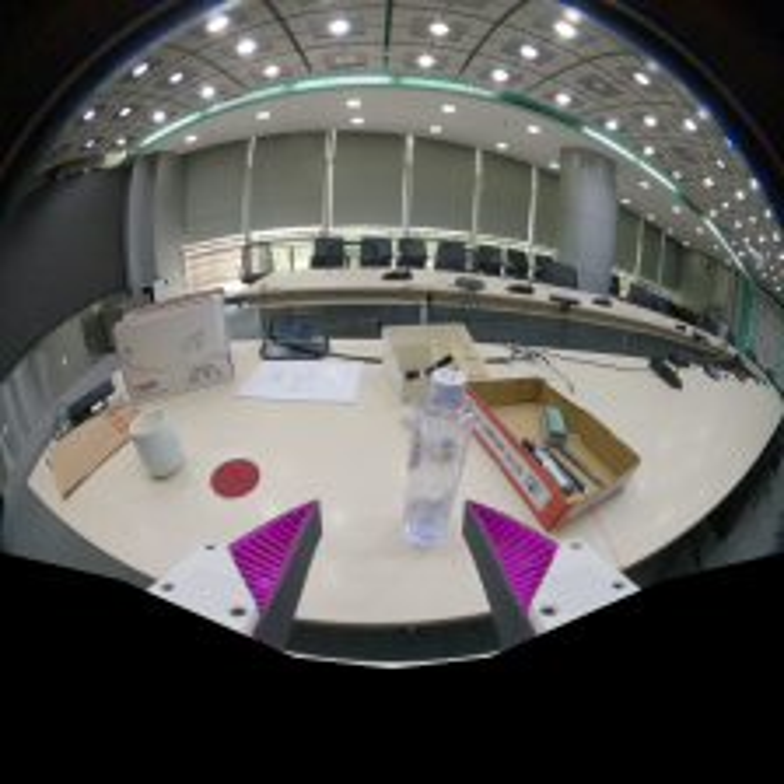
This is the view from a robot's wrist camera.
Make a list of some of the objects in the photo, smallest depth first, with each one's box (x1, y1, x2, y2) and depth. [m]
1. clear plastic bottle: [402, 368, 476, 546]; 0.263 m
2. white ceramic cup: [130, 410, 186, 480]; 0.368 m
3. red coaster: [210, 458, 259, 497]; 0.441 m
4. white box: [112, 294, 234, 402]; 0.591 m
5. open cardboard box: [469, 378, 640, 528]; 0.659 m
6. white paper sheet: [234, 360, 364, 402]; 0.734 m
7. open cardboard box: [382, 326, 486, 402]; 0.743 m
8. black office chair: [626, 284, 651, 308]; 2.959 m
9. black office chair: [536, 256, 578, 290]; 3.261 m
10. black office chair: [312, 238, 346, 270]; 4.352 m
11. black office chair: [360, 238, 392, 266]; 4.572 m
12. black office chair: [396, 238, 427, 270]; 4.807 m
13. black office chair: [434, 242, 466, 273]; 4.901 m
14. black office chair: [472, 245, 504, 276]; 5.058 m
15. black office chair: [508, 248, 528, 280]; 5.311 m

